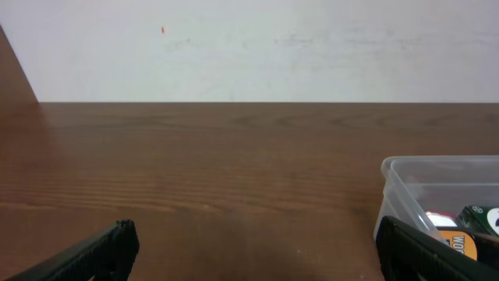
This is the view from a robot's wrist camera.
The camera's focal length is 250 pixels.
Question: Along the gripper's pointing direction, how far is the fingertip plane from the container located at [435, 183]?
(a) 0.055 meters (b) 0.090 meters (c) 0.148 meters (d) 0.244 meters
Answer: (c)

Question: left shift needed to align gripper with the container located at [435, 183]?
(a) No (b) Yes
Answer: (a)

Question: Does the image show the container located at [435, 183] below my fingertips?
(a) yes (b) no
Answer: (b)

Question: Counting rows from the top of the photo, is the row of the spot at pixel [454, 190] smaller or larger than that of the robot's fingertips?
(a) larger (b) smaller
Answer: (b)

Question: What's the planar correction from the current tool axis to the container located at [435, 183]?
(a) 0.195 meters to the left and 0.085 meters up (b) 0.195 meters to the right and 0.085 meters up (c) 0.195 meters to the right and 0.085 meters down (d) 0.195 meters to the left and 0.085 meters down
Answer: (c)

